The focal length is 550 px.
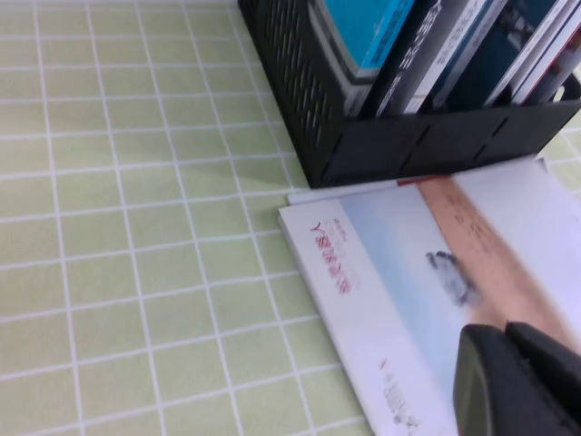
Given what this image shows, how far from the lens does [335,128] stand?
454 millimetres

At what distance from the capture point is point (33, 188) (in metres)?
0.447

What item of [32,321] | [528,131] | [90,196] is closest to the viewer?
[32,321]

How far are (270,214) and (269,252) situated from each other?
4.0 cm

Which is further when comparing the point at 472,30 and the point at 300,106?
the point at 300,106

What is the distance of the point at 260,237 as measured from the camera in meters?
0.471

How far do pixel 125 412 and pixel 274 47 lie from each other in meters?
0.371

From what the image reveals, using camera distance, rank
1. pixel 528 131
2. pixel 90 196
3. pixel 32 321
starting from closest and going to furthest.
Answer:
pixel 32 321
pixel 90 196
pixel 528 131

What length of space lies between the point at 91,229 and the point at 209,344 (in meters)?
0.133

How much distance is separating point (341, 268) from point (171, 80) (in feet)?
0.846

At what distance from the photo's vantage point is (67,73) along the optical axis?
0.527 m

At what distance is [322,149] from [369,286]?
12.5 centimetres

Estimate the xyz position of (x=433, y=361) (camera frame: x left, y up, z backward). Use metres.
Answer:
(-0.112, -0.109, -0.439)

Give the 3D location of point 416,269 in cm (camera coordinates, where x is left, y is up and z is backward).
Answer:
(-10.9, -4.0, -48.6)

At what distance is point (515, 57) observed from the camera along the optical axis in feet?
1.455

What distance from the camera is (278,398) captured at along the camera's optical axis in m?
0.397

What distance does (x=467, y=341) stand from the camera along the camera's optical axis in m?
0.111

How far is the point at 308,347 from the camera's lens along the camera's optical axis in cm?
42.4

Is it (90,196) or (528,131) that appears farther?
(528,131)

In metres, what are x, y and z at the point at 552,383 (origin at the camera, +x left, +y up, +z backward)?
(-0.043, -0.026, -0.092)

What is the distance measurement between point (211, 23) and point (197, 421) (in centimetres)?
43.3

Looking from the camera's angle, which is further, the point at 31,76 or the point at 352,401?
the point at 31,76

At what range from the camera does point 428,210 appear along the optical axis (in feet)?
1.731
